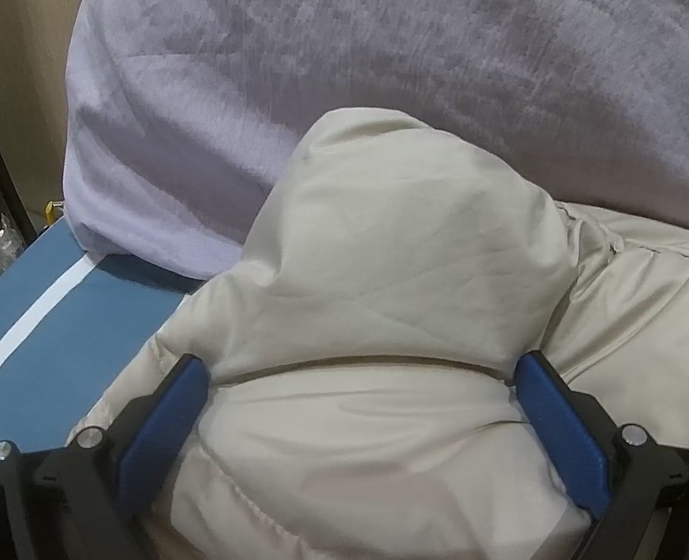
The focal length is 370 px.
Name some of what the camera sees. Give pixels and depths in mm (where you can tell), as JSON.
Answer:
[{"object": "blue bed sheet", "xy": [19, 346]}, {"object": "beige padded jacket", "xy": [401, 273], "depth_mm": 102}, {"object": "lilac pillow", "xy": [425, 31], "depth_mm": 112}]

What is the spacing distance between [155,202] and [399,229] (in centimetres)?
17.2

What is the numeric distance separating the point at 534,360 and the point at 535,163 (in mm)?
73

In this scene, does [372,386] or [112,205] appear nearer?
[372,386]

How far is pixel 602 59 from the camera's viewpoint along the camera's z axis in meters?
0.094

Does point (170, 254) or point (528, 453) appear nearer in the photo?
point (528, 453)

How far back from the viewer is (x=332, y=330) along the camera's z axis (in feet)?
0.338

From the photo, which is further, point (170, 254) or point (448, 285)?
point (170, 254)

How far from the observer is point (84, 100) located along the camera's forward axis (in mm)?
195

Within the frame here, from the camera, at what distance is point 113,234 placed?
0.209 metres

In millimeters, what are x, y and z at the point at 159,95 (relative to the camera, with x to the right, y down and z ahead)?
(-98, -94, 159)

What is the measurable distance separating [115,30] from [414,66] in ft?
0.614

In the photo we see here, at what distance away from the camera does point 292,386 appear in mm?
104

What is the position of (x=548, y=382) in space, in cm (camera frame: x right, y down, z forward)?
(5.7, 3.0, 9.1)

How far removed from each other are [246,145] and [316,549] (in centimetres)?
15.6

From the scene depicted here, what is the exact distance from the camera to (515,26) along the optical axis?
0.100 meters

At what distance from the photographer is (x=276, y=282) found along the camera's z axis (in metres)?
0.104

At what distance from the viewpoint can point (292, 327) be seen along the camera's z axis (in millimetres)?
105
